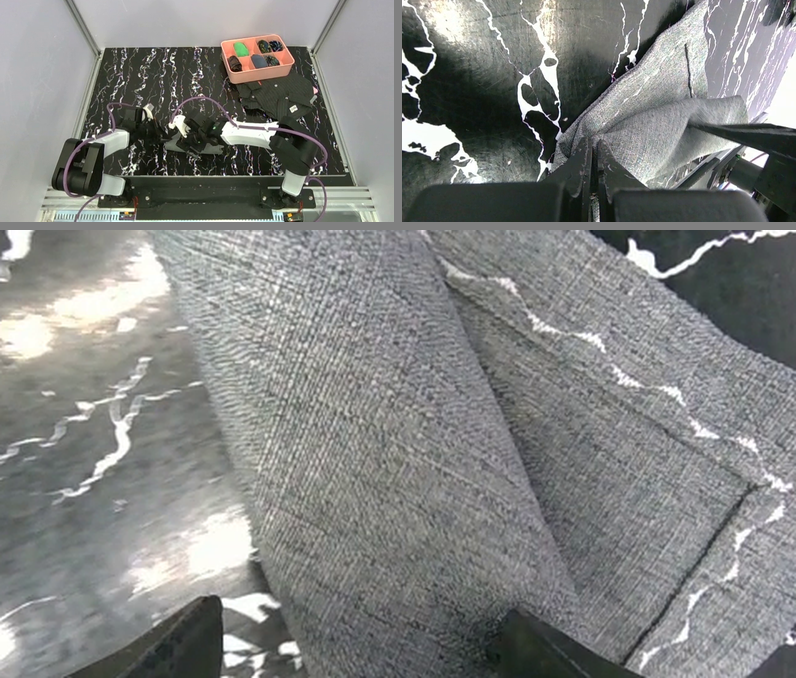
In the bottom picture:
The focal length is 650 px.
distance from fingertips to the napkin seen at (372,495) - 0.030 meters.
